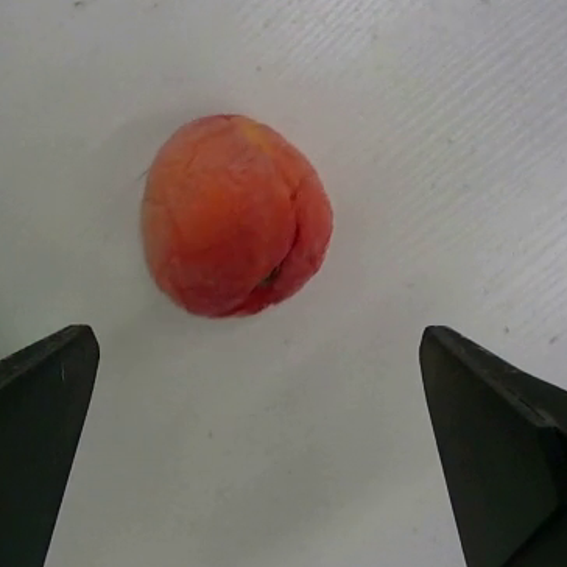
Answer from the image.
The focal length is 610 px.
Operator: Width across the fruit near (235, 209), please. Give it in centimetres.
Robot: That'd be about 6.2 cm.
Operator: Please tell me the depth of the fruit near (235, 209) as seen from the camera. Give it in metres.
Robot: I'd estimate 0.178 m.
